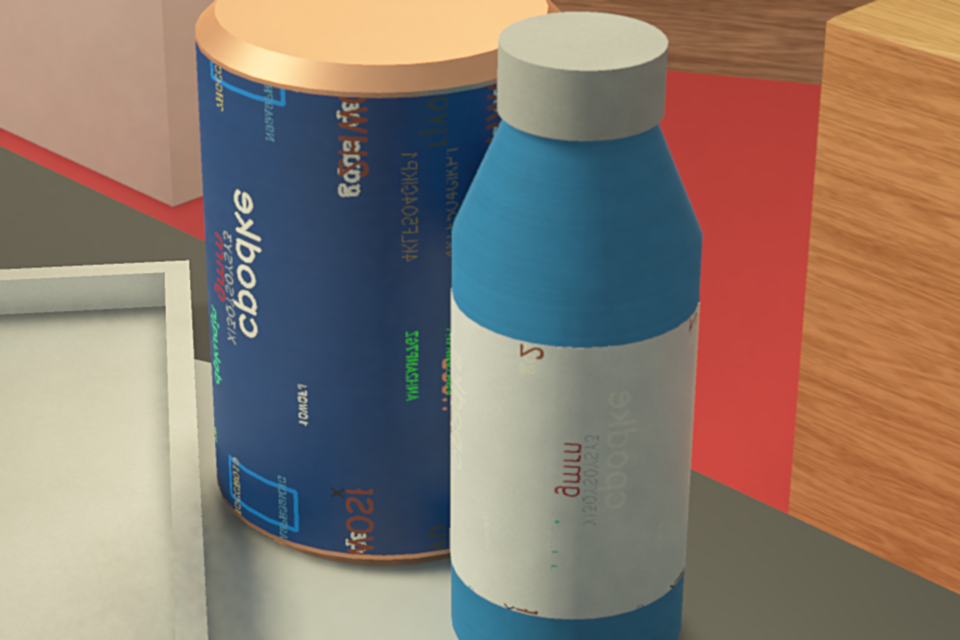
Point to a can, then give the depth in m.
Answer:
(340, 258), 0.454 m

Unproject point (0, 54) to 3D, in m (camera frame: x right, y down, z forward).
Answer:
(-0.588, -0.326, 2.900)

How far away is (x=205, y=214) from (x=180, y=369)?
0.227ft

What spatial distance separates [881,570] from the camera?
1.605ft

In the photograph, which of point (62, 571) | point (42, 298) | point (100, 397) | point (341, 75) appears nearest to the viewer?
point (341, 75)

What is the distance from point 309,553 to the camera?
490 mm

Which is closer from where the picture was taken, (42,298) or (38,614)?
(38,614)

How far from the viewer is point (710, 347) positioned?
2.445 metres

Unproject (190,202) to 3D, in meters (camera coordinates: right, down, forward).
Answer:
(-0.338, -0.137, 2.763)

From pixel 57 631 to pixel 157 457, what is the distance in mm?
69

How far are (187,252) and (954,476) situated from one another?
137.5cm

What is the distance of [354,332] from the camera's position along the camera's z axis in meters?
0.460

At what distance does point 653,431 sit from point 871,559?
3.30 inches

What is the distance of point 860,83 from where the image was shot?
185.1 centimetres

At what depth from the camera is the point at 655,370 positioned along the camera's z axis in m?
0.427

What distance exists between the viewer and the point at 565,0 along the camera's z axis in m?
3.153

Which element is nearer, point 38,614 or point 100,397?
point 38,614

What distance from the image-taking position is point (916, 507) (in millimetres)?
1951
